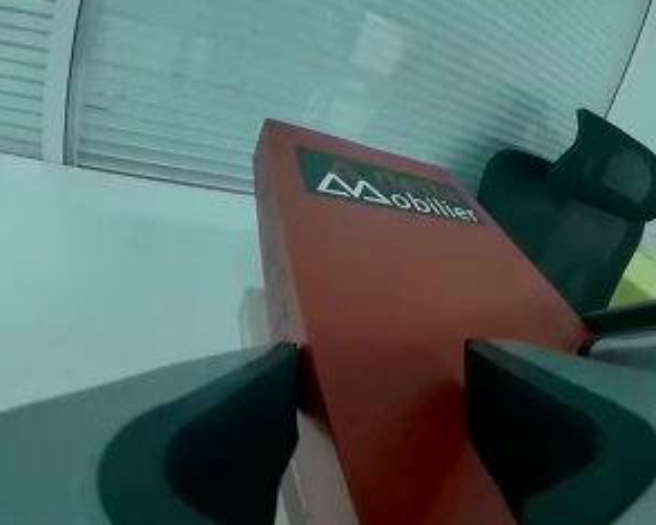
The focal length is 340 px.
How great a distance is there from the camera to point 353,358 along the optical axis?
10.4 centimetres

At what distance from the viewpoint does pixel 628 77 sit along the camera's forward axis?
1.845ft

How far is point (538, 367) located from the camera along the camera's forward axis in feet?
0.222

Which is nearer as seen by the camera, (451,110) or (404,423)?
(404,423)

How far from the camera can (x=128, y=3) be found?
319mm

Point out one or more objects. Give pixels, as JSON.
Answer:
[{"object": "paler book", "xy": [309, 523]}]

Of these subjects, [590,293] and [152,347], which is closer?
[152,347]

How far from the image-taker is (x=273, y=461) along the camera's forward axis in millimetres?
87

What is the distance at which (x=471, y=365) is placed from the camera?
92 millimetres

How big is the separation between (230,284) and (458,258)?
0.878 ft

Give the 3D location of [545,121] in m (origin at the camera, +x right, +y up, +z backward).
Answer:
(0.475, 0.292, -0.596)

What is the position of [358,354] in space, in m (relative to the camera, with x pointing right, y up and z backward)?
(0.009, -0.028, -0.105)

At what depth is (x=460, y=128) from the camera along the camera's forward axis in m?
0.558

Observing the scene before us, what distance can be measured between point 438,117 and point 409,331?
1.739 feet

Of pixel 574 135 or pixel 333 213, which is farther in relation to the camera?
pixel 574 135

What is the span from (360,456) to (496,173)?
57.6cm

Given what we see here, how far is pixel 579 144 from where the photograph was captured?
0.467 metres

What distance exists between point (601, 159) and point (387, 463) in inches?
26.99
